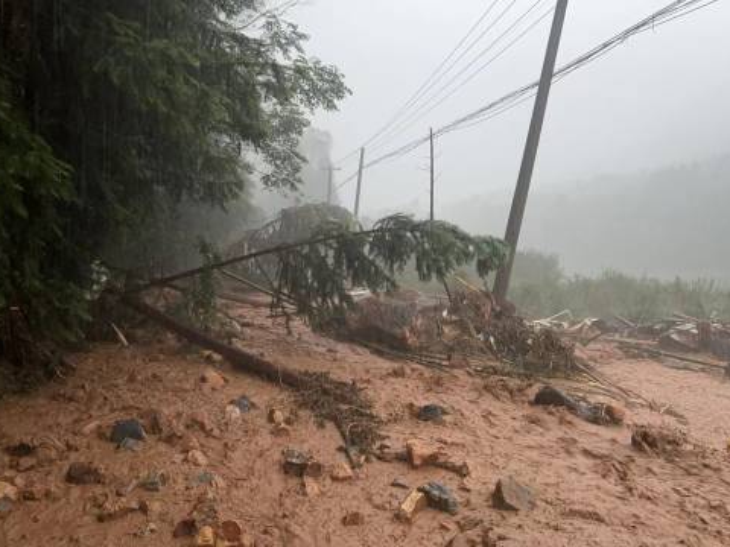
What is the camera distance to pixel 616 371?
9.21 meters

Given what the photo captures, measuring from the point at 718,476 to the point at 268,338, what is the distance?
17.8 ft

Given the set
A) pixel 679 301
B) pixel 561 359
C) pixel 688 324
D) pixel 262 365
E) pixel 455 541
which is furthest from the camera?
pixel 679 301

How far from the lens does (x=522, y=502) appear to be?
3758 millimetres

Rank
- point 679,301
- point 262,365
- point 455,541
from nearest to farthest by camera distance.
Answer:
point 455,541, point 262,365, point 679,301

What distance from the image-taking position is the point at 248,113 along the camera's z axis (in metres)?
5.46

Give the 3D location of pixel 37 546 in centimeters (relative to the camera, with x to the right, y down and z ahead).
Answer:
(-180, 150, 294)

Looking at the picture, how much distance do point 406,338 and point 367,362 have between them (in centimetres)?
105

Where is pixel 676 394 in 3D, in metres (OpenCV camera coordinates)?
(4.47, 1.74, 8.07)

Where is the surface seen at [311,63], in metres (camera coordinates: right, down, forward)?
(-0.92, -3.56, 9.25)

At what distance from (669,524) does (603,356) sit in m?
7.20

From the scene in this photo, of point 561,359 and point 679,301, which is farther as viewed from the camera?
point 679,301

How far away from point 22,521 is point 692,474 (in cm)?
495

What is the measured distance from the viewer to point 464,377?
7110mm

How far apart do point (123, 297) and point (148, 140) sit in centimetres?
198

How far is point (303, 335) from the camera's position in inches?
333

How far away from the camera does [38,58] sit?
440 cm

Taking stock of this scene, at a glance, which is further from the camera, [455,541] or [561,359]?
[561,359]

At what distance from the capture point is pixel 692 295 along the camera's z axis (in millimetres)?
15962

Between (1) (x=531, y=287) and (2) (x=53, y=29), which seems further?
(1) (x=531, y=287)

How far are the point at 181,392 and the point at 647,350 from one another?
9.49 metres

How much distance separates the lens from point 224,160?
5715mm

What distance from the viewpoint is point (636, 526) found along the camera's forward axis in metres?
3.69
